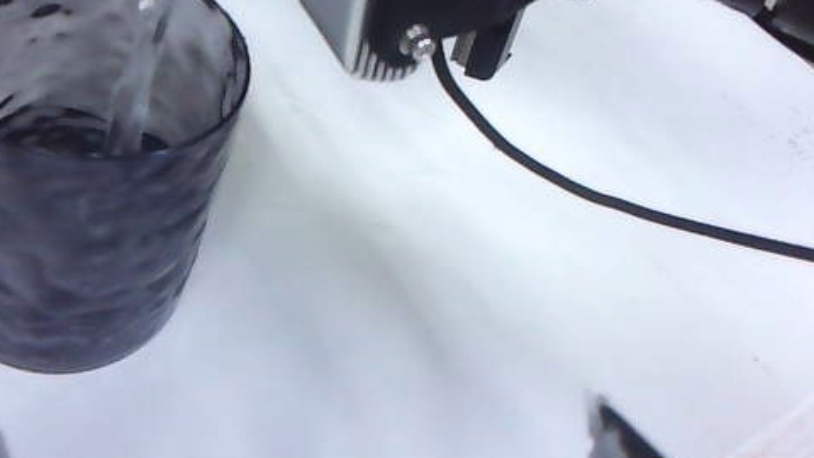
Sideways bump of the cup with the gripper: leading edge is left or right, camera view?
Left.
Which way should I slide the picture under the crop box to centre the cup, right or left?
Right.
